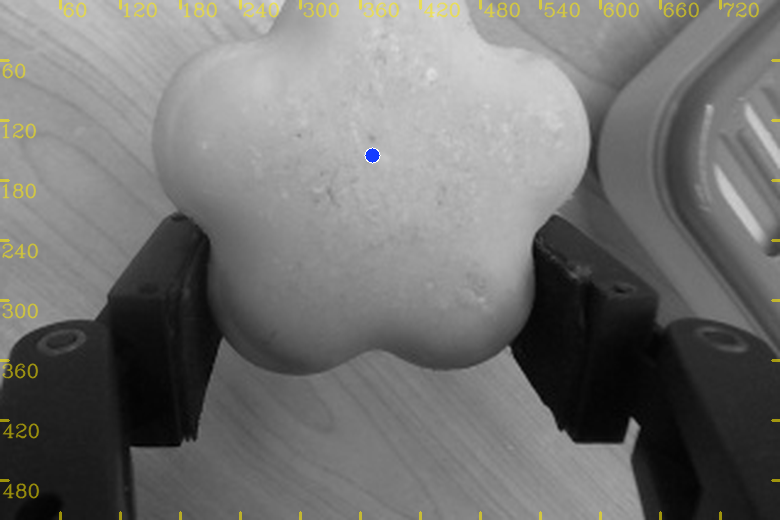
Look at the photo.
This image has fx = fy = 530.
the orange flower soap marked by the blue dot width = 6 cm
